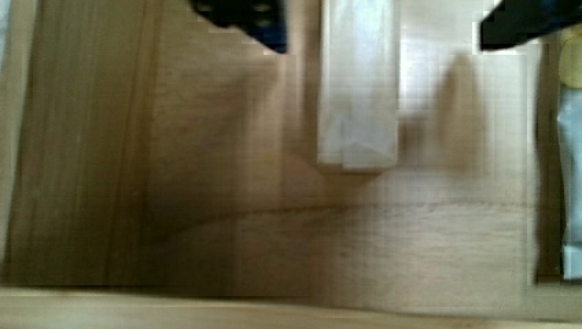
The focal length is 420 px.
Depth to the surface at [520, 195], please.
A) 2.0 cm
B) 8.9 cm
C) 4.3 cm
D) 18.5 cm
D
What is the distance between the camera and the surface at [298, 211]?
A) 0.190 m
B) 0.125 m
A
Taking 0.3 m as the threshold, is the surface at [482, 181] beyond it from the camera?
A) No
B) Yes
A
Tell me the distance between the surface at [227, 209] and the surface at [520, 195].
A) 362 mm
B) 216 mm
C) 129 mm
C
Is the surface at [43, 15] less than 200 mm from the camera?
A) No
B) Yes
B
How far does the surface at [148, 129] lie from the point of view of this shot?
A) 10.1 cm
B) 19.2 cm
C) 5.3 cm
B
